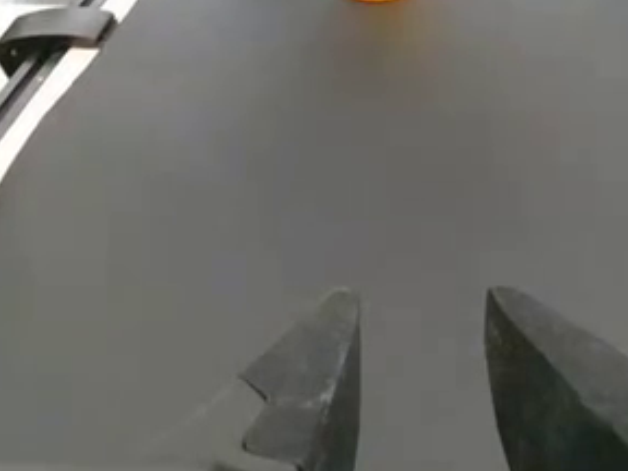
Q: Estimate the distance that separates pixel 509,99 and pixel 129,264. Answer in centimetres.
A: 16.3
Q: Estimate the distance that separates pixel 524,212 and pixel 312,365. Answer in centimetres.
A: 18.7
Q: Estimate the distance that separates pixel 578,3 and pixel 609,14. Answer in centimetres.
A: 1.6
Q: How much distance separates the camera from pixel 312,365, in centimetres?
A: 7.7
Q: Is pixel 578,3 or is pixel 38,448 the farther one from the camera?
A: pixel 578,3
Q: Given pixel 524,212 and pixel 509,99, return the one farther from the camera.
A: pixel 509,99
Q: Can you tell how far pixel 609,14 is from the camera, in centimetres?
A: 31.3
